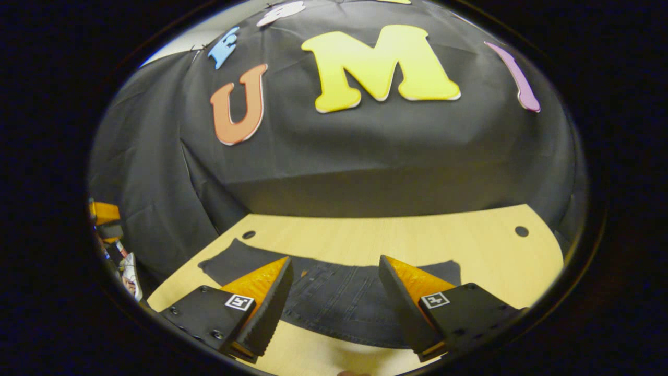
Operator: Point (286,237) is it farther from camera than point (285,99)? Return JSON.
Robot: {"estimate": true}
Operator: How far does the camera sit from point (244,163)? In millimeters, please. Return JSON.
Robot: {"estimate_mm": 536}
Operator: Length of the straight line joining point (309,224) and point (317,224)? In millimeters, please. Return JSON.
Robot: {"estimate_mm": 28}
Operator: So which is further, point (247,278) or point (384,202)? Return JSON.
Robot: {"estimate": "point (384,202)"}
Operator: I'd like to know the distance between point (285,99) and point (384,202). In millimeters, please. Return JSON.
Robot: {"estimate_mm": 482}
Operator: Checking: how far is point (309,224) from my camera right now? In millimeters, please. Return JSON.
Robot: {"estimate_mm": 591}
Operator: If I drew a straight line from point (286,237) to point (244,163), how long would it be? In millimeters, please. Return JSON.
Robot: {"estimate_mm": 337}
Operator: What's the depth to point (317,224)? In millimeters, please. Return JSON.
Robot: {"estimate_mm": 587}
